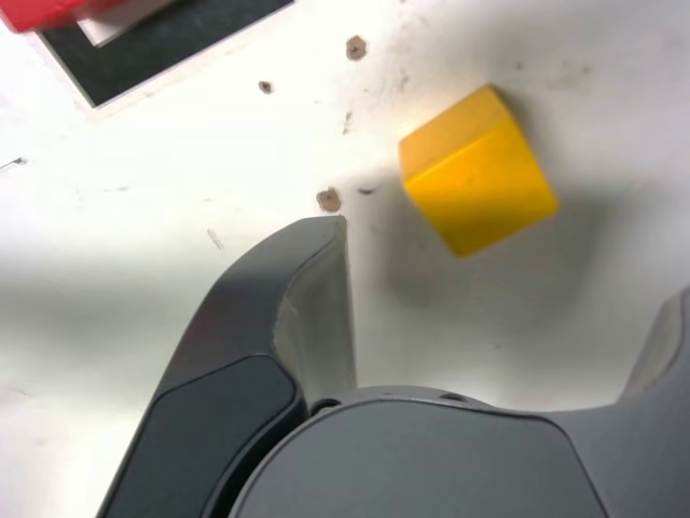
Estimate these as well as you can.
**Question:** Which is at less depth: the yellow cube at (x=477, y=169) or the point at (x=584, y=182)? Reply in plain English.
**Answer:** The yellow cube at (x=477, y=169) is closer.

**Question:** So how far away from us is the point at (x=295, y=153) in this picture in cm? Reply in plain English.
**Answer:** 18.4 cm.

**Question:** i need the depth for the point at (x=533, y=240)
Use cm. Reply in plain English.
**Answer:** Estimated at 20.0 cm.

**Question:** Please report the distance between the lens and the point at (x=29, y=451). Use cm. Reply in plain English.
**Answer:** I'd say 36.9 cm.

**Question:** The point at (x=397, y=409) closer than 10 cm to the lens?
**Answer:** yes

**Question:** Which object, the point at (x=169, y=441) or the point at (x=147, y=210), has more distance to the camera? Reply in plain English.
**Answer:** I think the point at (x=147, y=210).

